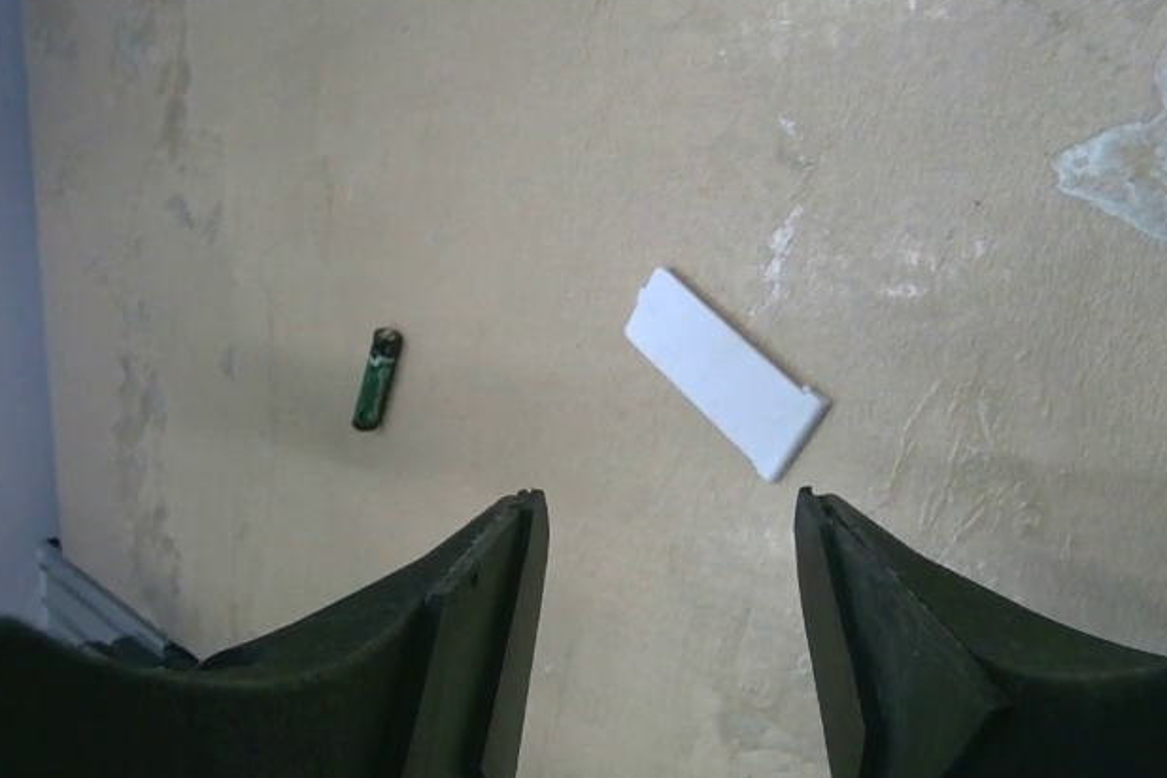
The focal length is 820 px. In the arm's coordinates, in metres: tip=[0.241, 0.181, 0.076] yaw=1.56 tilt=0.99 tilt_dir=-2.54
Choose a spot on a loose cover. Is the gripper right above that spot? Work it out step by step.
Loose cover: at (726, 397)
Where the gripper would land: (845, 445)
Gap right in the image ≈ -0.034 m
Gap up in the image ≈ 0.009 m
Image right, in the arm's axes = (cos(yaw), sin(yaw)) = (cos(1.56), sin(1.56)) = (0.011, 1.000)
Image up, in the arm's axes = (-sin(yaw), cos(yaw)) = (-1.000, 0.011)
Move = gap right × image right + gap up × image up = -0.034 × (0.011, 1.000) + 0.009 × (-1.000, 0.011) = (-0.009, -0.034) m
New position = tip + move = (0.241, 0.181) + (-0.009, -0.034) = (0.232, 0.147) m
Length of the move = √((-0.009)² + (-0.034)²) = 0.035 m
Lined up (within 0.02 m)? 0.035 ≥ 0.02, so no
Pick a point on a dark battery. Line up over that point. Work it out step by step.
Dark battery: at (376, 378)
Where the gripper would land: (845, 445)
Gap right in the image ≈ -0.194 m
Gap up in the image ≈ 0.004 m
Image right, in the arm's axes = (cos(yaw), sin(yaw)) = (cos(1.56), sin(1.56)) = (0.011, 1.000)
Image up, in the arm's axes = (-sin(yaw), cos(yaw)) = (-1.000, 0.011)
Move = gap right × image right + gap up × image up = -0.194 × (0.011, 1.000) + 0.004 × (-1.000, 0.011) = (-0.006, -0.194) m
New position = tip + move = (0.241, 0.181) + (-0.006, -0.194) = (0.235, -0.013) m
Length of the move = √((-0.006)² + (-0.194)²) = 0.194 m
Lined up to begin with (within 0.02 m)? 0.194 ≥ 0.02, so no
